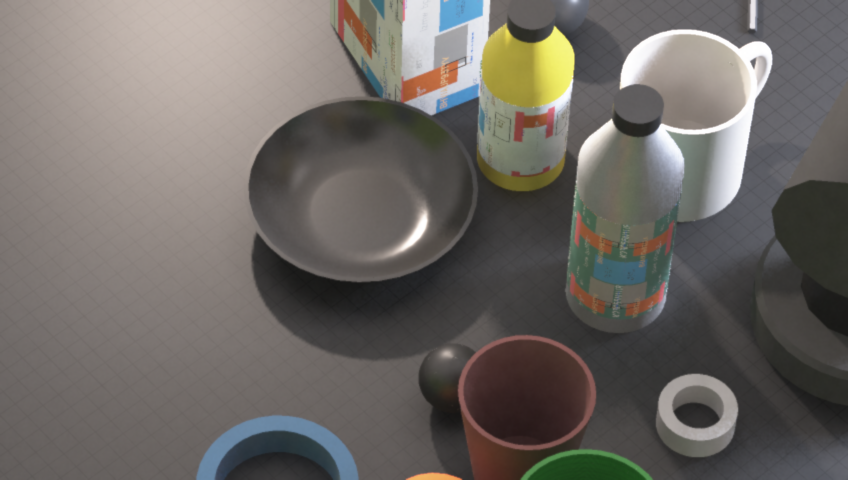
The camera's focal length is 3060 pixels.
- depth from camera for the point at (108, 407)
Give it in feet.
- 6.2 ft.
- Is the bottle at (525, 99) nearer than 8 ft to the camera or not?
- Yes.
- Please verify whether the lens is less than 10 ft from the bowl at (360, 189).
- Yes.
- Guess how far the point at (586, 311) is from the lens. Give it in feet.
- 6.3 ft.
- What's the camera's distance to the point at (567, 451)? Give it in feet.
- 5.8 ft.
